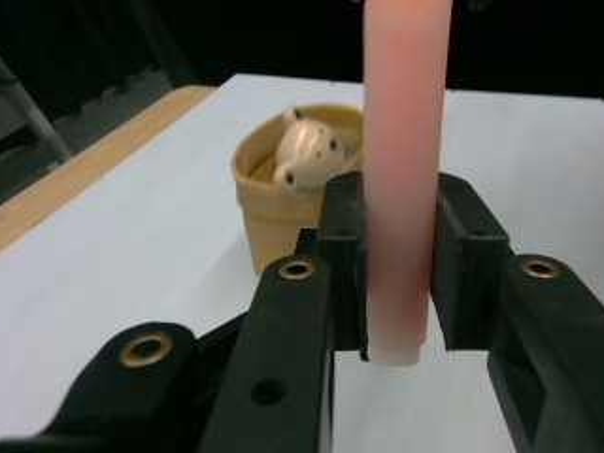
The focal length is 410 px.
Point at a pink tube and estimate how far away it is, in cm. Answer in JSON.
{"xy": [406, 23], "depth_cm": 8.0}
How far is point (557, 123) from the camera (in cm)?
32.2
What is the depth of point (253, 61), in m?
1.050
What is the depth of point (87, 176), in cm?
38.5
